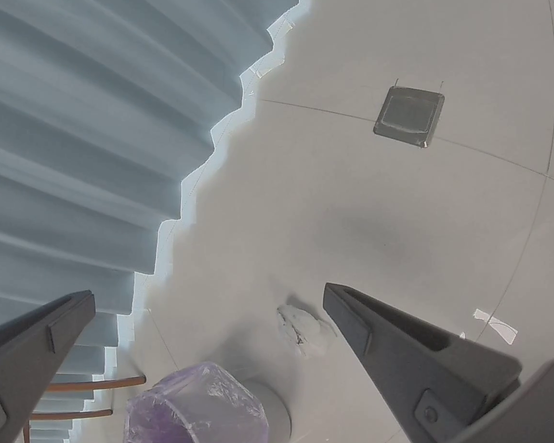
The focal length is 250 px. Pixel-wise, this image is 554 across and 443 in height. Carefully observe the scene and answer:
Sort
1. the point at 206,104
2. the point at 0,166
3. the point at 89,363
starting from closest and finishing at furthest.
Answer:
the point at 0,166
the point at 206,104
the point at 89,363

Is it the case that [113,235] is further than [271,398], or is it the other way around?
[113,235]

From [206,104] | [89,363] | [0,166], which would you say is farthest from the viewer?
[89,363]

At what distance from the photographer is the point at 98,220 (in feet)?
2.036

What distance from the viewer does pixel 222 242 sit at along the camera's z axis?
66.7cm

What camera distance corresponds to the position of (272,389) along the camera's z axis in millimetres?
497

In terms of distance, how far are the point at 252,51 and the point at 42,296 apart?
1.004 metres

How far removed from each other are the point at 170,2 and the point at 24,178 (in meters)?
0.611

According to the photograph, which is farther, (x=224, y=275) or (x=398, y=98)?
(x=224, y=275)

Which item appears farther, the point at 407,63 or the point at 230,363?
the point at 230,363

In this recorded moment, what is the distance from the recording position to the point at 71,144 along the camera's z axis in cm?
46.7

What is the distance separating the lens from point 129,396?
2.421 feet

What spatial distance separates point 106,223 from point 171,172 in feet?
0.861

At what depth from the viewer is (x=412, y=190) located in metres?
0.434

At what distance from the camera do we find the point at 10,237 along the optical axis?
15.40 inches

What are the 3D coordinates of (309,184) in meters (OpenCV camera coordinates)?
(0.074, -0.079, 0.554)

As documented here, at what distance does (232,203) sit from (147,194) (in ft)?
0.832

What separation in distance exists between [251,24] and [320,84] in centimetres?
29.0

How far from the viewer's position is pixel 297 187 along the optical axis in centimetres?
57.1

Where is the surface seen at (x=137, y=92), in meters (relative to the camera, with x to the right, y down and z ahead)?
(-0.341, -0.319, 0.499)

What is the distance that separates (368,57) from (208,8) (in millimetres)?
440

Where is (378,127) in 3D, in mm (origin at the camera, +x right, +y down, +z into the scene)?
(215, -181, 483)

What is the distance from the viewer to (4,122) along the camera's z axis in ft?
1.020
